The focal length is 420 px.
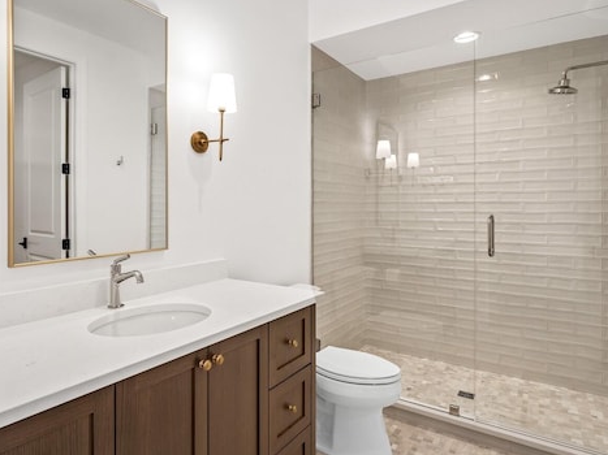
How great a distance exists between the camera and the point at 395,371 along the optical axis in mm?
2109

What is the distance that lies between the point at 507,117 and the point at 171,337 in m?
2.37

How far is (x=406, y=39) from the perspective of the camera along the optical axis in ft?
8.61

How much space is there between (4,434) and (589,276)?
2.72 meters

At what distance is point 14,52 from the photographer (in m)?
1.19

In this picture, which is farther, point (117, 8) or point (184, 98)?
point (184, 98)

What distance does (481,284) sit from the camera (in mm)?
2695

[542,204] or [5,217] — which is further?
[542,204]

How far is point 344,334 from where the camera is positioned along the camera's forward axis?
2879 mm

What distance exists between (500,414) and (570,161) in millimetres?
1449

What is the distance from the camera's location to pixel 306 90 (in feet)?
8.92

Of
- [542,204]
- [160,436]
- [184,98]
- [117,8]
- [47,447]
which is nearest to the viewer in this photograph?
[47,447]

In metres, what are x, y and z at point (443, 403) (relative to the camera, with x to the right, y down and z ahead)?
(0.79, 1.01, 2.52)

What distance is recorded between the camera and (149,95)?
5.33ft

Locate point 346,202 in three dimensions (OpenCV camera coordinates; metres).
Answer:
(0.29, -0.18, 2.89)

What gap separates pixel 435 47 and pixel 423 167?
724 mm

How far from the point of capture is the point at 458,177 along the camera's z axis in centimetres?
267

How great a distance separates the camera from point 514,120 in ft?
8.50

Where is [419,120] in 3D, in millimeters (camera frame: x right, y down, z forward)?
(723, -679, 2690)

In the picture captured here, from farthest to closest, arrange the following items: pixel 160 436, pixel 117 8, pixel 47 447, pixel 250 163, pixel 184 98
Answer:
pixel 250 163 → pixel 184 98 → pixel 117 8 → pixel 160 436 → pixel 47 447

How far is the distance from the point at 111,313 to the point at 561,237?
244 cm

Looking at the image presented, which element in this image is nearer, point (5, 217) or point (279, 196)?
point (5, 217)

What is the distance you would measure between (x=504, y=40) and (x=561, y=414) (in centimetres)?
207
